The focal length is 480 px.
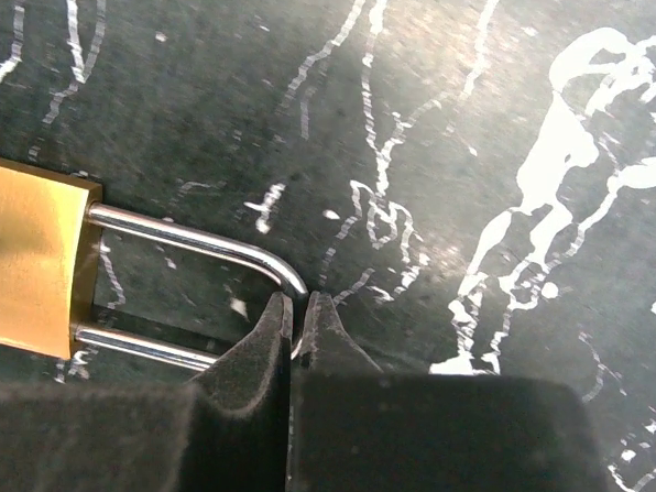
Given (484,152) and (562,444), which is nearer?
(562,444)

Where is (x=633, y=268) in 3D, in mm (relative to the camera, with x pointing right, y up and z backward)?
(94, -7, -145)

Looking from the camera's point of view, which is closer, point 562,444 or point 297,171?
point 562,444

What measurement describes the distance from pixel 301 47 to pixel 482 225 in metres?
0.073

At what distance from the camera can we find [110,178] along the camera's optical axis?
0.143 m

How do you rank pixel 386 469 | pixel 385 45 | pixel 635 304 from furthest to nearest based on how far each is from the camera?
1. pixel 635 304
2. pixel 385 45
3. pixel 386 469

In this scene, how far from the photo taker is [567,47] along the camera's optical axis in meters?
0.126

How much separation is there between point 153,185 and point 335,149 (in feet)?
0.182

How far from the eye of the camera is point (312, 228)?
0.476ft

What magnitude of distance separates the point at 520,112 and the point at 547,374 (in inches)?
3.40

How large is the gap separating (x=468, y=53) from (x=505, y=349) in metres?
0.092

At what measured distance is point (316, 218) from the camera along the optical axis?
0.144m

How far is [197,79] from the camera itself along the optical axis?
132 millimetres

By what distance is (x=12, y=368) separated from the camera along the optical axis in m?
0.166

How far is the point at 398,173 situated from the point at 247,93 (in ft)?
0.159

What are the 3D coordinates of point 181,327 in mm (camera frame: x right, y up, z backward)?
(-49, -27, -158)

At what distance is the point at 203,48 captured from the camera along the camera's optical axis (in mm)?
130

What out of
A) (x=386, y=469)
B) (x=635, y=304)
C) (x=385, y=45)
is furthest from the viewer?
(x=635, y=304)

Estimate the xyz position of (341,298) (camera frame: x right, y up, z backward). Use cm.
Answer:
(0.4, -1.7, -15.2)

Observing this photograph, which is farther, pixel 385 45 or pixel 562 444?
pixel 385 45

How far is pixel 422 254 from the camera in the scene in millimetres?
146

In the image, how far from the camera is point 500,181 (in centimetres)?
13.8

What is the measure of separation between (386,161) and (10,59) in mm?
110
